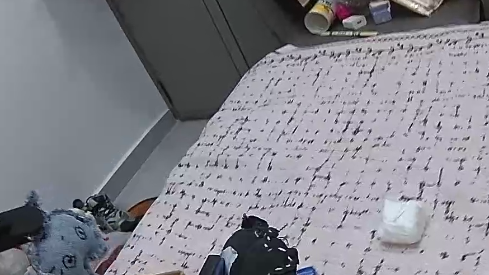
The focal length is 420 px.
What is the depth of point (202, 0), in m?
1.425
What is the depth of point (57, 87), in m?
1.421
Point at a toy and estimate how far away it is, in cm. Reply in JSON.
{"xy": [67, 247], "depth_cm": 24.7}
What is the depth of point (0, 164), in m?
1.233
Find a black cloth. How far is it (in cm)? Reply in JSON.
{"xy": [259, 272], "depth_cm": 12.6}
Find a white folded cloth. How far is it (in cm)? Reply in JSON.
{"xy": [403, 223], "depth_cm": 36.9}
